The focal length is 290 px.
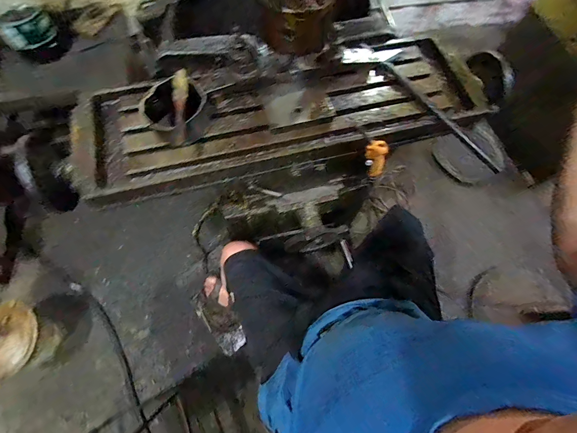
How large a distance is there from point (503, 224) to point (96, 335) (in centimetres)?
195.9

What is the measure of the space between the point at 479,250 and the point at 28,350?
1.946m

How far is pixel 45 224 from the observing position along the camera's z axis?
123.2 centimetres

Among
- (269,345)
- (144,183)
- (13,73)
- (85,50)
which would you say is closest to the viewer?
(144,183)

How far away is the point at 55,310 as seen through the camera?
1221 millimetres

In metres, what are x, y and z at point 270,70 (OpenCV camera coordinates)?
(-0.034, -0.269, 0.537)

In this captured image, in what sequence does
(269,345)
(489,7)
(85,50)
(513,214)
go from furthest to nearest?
(489,7) > (513,214) > (85,50) > (269,345)

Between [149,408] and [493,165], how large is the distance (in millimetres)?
1350

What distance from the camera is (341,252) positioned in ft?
2.354

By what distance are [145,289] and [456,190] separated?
1580mm

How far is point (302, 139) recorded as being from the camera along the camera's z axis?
0.574m

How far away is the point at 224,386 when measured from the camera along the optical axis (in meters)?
1.197

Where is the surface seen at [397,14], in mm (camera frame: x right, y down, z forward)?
(755, -1394, 2009)

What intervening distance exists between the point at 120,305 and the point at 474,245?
1.716m

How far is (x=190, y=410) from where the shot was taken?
111.9cm

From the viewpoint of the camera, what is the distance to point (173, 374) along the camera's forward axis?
1161 millimetres

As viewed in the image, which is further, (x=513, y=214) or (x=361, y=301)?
(x=513, y=214)

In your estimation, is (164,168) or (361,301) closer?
(164,168)

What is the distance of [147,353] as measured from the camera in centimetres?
117.6

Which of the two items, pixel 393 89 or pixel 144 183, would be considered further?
pixel 393 89

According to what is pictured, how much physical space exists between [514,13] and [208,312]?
100.05 inches

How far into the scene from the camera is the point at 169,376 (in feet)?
3.795

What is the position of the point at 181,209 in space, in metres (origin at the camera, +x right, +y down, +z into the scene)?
(-0.538, -0.034, 1.462)
